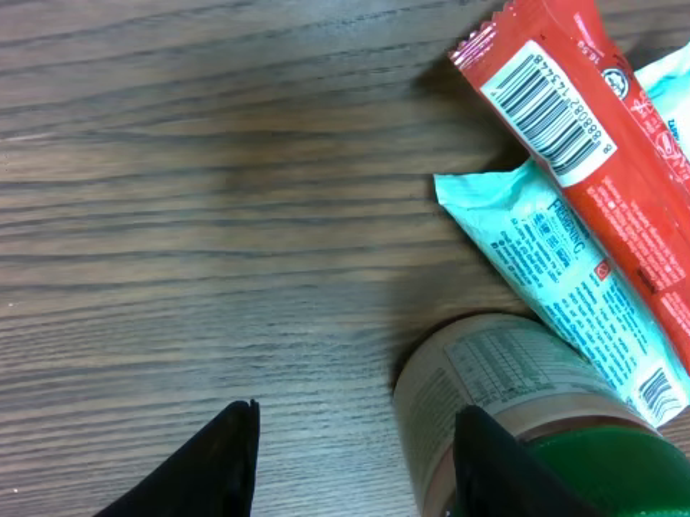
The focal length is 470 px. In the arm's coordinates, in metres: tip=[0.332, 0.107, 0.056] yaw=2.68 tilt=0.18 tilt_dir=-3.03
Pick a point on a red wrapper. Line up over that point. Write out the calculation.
Red wrapper: pixel (624, 187)
Where the gripper would land: (331, 300)
Error right in the image ≈ 0.068 m
Error up in the image ≈ 0.043 m
Image right, in the arm's axes = (cos(yaw), sin(yaw)) = (cos(2.68), sin(2.68)) = (-0.895, 0.445)
Image up, in the arm's axes = (-sin(yaw), cos(yaw)) = (-0.445, -0.895)
Move = error right × image right + error up × image up = 0.068 × (-0.895, 0.445) + 0.043 × (-0.445, -0.895) = (-0.080, -0.008) m
Goal = tip + move = (0.332, 0.107) + (-0.080, -0.008) = (0.252, 0.099) m
Length of the move = √((-0.080)² + (-0.008)²) = 0.080 m
Lined up before the move (within 0.02 m)? 0.080 ≥ 0.02, so no
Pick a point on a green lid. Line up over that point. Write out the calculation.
Green lid: pixel (624, 481)
Where the gripper would land: (331, 300)
Error right in the image ≈ 0.049 m
Error up in the image ≈ -0.006 m
Image right, in the arm's axes = (cos(yaw), sin(yaw)) = (cos(2.68), sin(2.68)) = (-0.895, 0.445)
Image up, in the arm's axes = (-sin(yaw), cos(yaw)) = (-0.445, -0.895)
Move = error right × image right + error up × image up = 0.049 × (-0.895, 0.445) + (-0.006) × (-0.445, -0.895) = (-0.041, 0.027) m
Goal = tip + move = (0.332, 0.107) + (-0.041, 0.027) = (0.291, 0.134) m
Length of the move = √((-0.041)² + 0.027²) = 0.049 m
Lined up before the move (within 0.02 m)? 0.049 ≥ 0.02, so no
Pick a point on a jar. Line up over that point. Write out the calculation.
Jar: pixel (522, 395)
Where the gripper would land: (331, 300)
Error right in the image ≈ 0.042 m
Error up in the image ≈ -0.006 m
Image right, in the arm's axes = (cos(yaw), sin(yaw)) = (cos(2.68), sin(2.68)) = (-0.895, 0.445)
Image up, in the arm's axes = (-sin(yaw), cos(yaw)) = (-0.445, -0.895)
Move = error right × image right + error up × image up = 0.042 × (-0.895, 0.445) + (-0.006) × (-0.445, -0.895) = (-0.035, 0.024) m
Goal = tip + move = (0.332, 0.107) + (-0.035, 0.024) = (0.297, 0.131) m
Length of the move = √((-0.035)² + 0.024²) = 0.042 m
Lined up before the move (within 0.02 m)? 0.042 ≥ 0.02, so no
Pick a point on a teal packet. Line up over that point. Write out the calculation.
Teal packet: pixel (558, 273)
Where the gripper would land: (331, 300)
Error right in the image ≈ 0.063 m
Error up in the image ≈ 0.016 m
Image right, in the arm's axes = (cos(yaw), sin(yaw)) = (cos(2.68), sin(2.68)) = (-0.895, 0.445)
Image up, in the arm's axes = (-sin(yaw), cos(yaw)) = (-0.445, -0.895)
Move = error right × image right + error up × image up = 0.063 × (-0.895, 0.445) + 0.016 × (-0.445, -0.895) = (-0.064, 0.014) m
Goal = tip + move = (0.332, 0.107) + (-0.064, 0.014) = (0.268, 0.121) m
Length of the move = √((-0.064)² + 0.014²) = 0.066 m
Lined up before the move (within 0.02 m)? 0.066 ≥ 0.02, so no
